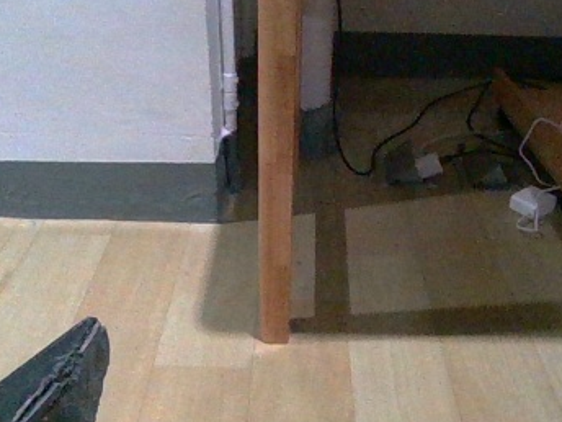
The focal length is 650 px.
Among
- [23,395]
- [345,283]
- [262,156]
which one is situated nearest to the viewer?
[23,395]

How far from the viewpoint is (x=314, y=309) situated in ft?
2.97

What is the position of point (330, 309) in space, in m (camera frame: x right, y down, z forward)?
(0.070, 0.137, 0.905)

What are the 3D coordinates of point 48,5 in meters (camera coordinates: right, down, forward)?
(-0.327, -0.289, 0.928)

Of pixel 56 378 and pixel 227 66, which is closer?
pixel 56 378

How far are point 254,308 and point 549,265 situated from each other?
18.24 inches

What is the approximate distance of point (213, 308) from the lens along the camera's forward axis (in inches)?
35.76

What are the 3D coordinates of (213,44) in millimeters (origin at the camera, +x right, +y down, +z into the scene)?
(-99, -244, 964)

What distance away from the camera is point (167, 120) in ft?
3.35

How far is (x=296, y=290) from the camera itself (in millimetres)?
939

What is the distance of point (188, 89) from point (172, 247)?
246mm

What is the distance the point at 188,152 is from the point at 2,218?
337 millimetres

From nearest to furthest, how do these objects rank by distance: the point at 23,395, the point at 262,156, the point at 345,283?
the point at 23,395 < the point at 262,156 < the point at 345,283

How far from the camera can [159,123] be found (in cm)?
102.3

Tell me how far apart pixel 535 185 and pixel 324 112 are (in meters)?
0.42

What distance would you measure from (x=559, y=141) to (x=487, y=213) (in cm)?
19.9

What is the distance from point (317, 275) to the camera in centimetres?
96.8

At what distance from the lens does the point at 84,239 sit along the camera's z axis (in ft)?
3.43

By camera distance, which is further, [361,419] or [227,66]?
[227,66]

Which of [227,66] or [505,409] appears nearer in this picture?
[505,409]

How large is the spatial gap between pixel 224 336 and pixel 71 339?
784 millimetres

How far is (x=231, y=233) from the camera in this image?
3.477ft

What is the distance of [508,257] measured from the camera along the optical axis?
100.8 centimetres
